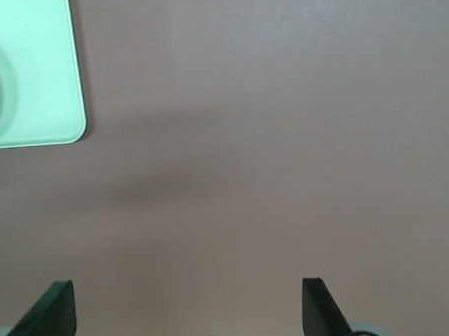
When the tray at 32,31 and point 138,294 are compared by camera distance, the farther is point 138,294.
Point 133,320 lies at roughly 70.1 centimeters from the camera.
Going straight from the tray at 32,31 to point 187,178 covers 32.5 centimeters.
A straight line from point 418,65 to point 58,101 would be 54.9 centimeters long.
